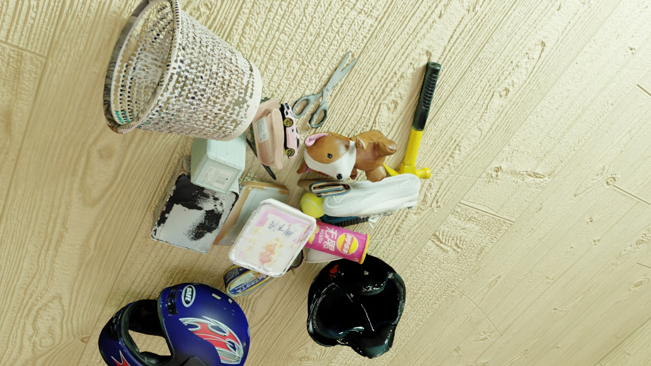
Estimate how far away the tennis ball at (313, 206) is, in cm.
107.9
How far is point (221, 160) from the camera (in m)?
0.852
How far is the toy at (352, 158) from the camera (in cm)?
99.9
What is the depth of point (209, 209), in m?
0.954
